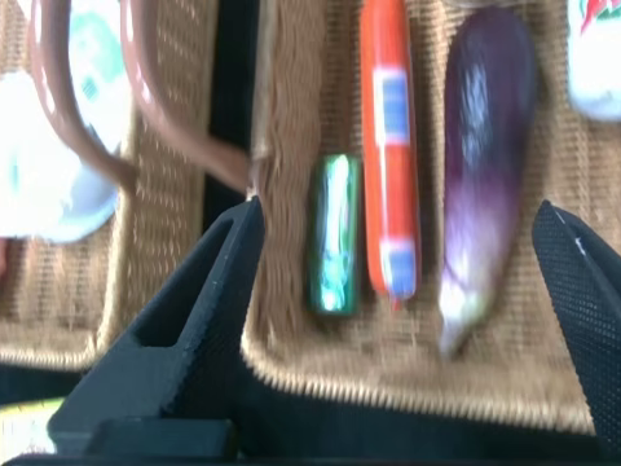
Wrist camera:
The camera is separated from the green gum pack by 22.6 centimetres.
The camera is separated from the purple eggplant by 19.5 centimetres.
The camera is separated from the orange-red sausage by 21.7 centimetres.
